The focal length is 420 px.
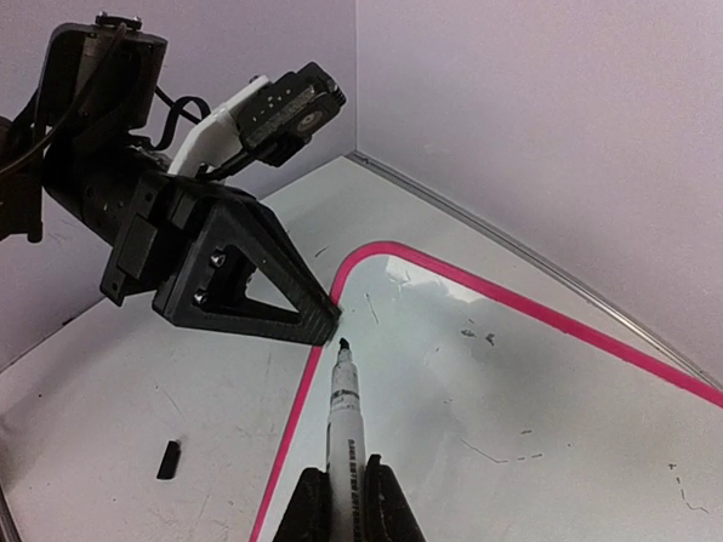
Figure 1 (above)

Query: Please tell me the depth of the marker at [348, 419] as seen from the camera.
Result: around 10.2 cm
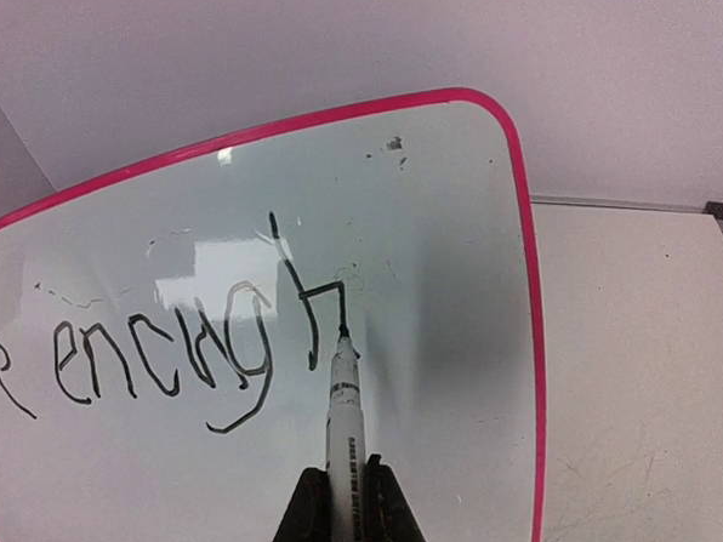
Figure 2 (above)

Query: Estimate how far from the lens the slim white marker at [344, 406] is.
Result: around 10.3 cm
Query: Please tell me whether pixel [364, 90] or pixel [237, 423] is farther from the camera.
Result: pixel [364, 90]
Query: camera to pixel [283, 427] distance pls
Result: around 18.0 cm
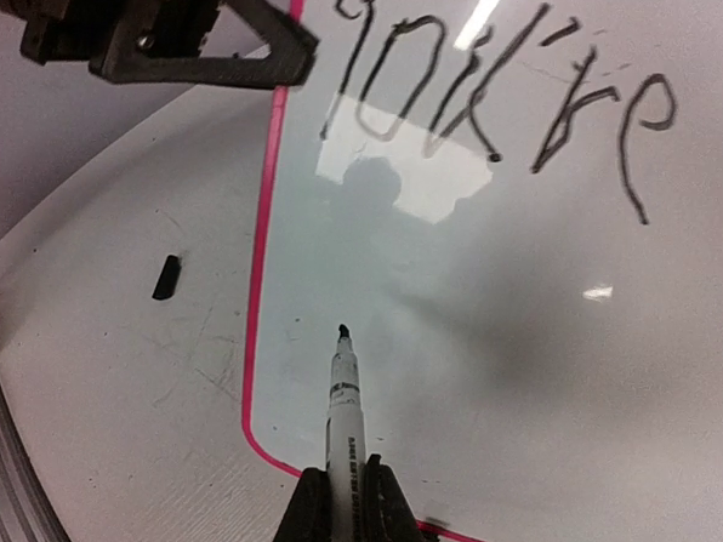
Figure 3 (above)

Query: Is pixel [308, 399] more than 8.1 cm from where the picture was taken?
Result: yes
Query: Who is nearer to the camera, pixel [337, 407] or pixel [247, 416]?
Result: pixel [337, 407]
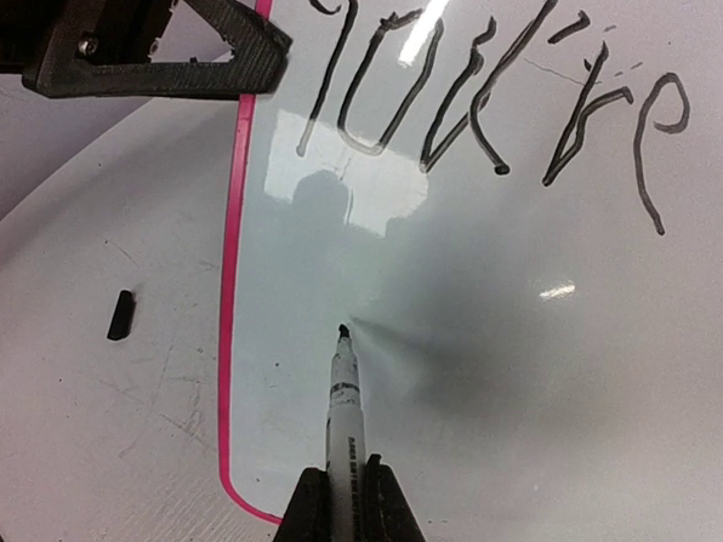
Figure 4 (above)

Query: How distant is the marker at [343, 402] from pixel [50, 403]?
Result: around 28.2 cm
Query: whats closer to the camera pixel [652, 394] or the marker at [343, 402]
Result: the marker at [343, 402]
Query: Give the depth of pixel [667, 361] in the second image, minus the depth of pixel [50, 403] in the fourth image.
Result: 6.4 cm
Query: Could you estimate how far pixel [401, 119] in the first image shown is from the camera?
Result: around 65.7 cm
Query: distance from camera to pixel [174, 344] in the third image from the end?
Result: around 17.0 cm
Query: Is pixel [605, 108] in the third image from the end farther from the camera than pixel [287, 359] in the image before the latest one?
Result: yes
